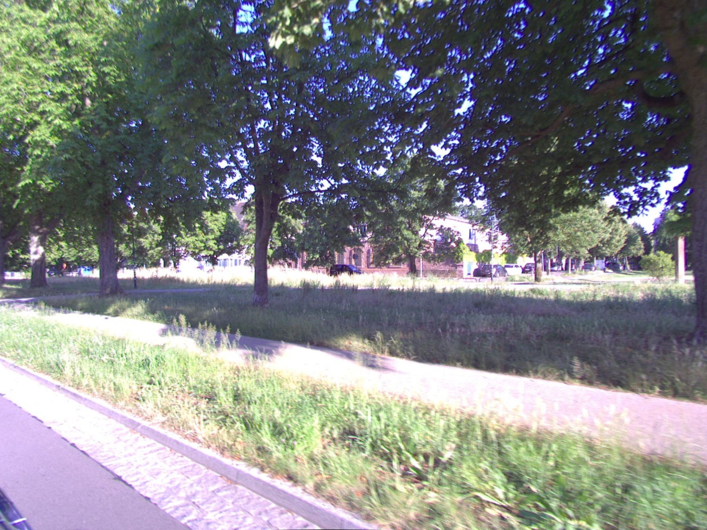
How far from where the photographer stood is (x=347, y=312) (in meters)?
10.5

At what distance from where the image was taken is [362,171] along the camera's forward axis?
1171 cm

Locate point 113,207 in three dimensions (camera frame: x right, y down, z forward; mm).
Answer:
(-9455, -2195, 16863)

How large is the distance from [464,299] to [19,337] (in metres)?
11.5

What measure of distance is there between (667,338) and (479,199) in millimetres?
4776

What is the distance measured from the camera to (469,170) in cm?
973

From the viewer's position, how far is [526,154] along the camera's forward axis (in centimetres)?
838

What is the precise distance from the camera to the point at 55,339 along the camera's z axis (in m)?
7.82

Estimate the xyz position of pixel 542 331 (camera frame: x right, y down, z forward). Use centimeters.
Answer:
(313, 107, 748)

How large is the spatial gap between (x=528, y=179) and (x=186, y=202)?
12.9 metres

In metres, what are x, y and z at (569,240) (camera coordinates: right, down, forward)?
(15.22, -1.70, 31.95)

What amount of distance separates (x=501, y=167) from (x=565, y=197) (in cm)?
229

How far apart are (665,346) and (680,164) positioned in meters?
4.03

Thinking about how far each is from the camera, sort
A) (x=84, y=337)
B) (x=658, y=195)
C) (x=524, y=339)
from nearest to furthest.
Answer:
(x=524, y=339), (x=84, y=337), (x=658, y=195)

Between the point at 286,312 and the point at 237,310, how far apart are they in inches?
56.4

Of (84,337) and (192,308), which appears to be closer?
(84,337)

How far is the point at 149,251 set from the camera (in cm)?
6437

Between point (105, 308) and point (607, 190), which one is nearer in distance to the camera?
point (607, 190)

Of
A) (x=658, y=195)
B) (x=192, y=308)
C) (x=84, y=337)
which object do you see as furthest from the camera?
(x=192, y=308)

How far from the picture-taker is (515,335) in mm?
7329

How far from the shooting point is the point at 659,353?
5845mm

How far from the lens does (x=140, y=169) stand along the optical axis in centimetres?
1543

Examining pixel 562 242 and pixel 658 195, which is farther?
pixel 562 242
